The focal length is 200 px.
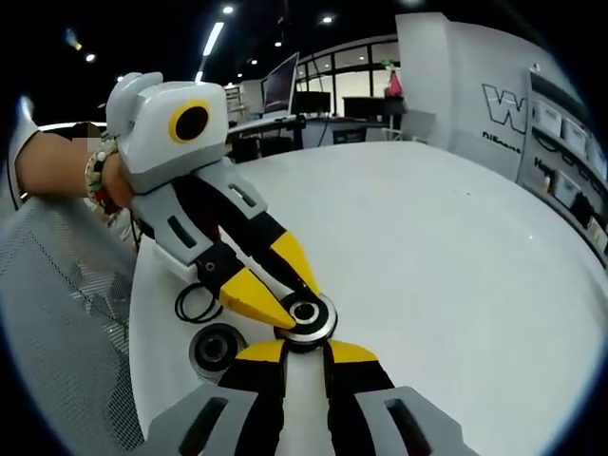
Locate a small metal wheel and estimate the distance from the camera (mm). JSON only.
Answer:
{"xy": [310, 320], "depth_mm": 122}

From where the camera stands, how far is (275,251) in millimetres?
129

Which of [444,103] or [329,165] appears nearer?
[329,165]

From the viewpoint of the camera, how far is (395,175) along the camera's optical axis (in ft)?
1.284

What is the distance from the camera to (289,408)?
8.9 cm

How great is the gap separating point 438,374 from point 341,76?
13.563ft

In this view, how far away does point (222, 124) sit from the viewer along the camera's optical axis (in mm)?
104

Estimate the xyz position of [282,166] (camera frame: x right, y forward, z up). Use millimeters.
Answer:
(-57, 458, 180)

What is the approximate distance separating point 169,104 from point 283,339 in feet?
0.496

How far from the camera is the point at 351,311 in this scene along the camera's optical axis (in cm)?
14.6

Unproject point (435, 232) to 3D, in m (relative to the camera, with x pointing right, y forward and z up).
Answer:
(0.167, 0.221, 0.012)

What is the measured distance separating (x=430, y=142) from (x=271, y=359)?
233.6 centimetres

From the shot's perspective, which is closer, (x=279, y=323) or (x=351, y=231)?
(x=279, y=323)

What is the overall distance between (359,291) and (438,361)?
0.089 m

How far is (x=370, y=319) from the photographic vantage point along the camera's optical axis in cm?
13.8

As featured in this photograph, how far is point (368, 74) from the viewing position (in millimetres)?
2354

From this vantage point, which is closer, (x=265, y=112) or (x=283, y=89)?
(x=283, y=89)

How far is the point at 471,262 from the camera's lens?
17.3 centimetres
